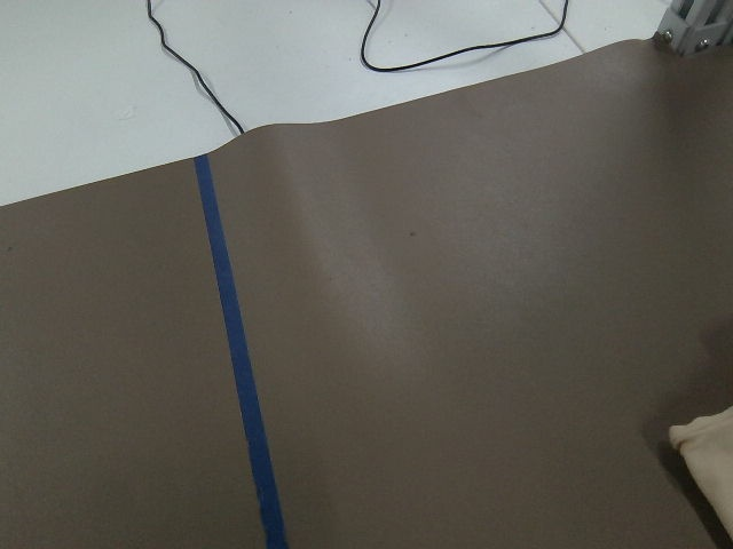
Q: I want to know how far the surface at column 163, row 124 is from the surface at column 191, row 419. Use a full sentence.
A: Measured in 3D, the distance from the surface at column 163, row 124 to the surface at column 191, row 419 is 0.381 m.
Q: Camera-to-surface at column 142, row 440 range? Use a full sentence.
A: The surface at column 142, row 440 appears at a camera distance of 0.278 m.
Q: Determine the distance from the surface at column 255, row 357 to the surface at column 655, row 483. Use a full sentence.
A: Going straight from the surface at column 255, row 357 to the surface at column 655, row 483 covers 0.212 m.
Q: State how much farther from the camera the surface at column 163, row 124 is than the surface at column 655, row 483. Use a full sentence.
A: Relative to the surface at column 655, row 483, the surface at column 163, row 124 is further back by 0.303 m.
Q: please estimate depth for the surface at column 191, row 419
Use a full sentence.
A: The range from the camera to the surface at column 191, row 419 is 0.282 m.
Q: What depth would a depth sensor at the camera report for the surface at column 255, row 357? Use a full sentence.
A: The z-distance from the camera to the surface at column 255, row 357 is 0.298 m.
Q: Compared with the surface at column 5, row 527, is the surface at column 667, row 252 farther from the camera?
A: yes
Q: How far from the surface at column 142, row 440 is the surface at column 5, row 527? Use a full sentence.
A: The distance from the surface at column 5, row 527 to the surface at column 142, row 440 is 0.073 m.
